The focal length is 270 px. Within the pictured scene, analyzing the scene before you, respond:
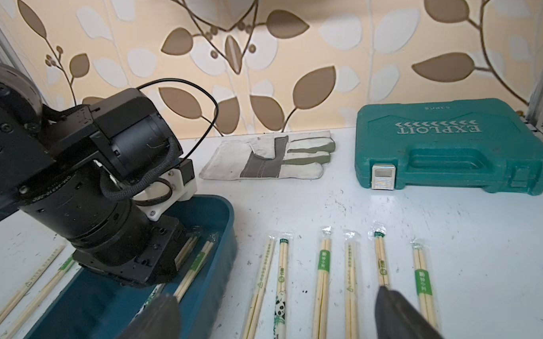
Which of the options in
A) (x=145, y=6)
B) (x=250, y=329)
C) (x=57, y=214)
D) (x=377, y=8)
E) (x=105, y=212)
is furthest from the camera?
(x=145, y=6)

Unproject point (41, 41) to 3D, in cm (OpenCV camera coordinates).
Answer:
(-55.3, -28.8, 63.3)

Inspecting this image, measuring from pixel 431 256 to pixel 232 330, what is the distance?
240mm

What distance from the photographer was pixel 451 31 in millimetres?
469

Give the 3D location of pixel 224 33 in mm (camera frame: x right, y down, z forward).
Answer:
(-97, -265, 545)

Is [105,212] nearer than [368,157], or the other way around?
[105,212]

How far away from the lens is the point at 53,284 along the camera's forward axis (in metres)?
0.390

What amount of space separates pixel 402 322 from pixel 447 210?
1.125ft

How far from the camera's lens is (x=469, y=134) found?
1.285 feet

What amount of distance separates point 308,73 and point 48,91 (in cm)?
68.8

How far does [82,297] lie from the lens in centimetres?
30.6

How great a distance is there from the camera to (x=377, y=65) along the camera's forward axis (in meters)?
0.521

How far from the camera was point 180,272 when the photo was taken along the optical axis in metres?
0.361

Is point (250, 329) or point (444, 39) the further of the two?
point (444, 39)

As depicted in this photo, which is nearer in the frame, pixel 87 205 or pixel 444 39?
pixel 87 205

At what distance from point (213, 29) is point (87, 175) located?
431 millimetres

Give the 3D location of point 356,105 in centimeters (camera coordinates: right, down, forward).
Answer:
(18.3, -12.9, 56.9)

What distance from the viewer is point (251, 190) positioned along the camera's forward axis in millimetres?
470

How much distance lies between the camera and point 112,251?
0.255m

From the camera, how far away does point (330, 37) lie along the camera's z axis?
0.512 meters

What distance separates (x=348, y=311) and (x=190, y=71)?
540 mm

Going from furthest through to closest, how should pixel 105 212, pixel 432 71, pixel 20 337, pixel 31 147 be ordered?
1. pixel 432 71
2. pixel 20 337
3. pixel 105 212
4. pixel 31 147

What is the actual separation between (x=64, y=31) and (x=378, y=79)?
0.715 m
